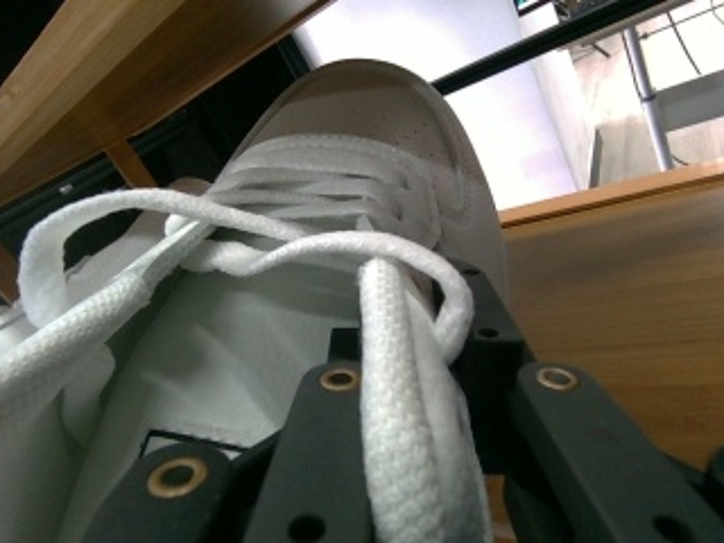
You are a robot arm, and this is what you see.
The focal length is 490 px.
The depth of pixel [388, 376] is 7 centimetres.
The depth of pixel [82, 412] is 11 centimetres.
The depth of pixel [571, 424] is 6 centimetres.
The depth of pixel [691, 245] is 23 centimetres.
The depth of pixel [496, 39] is 148 centimetres.
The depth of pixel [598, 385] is 7 centimetres.
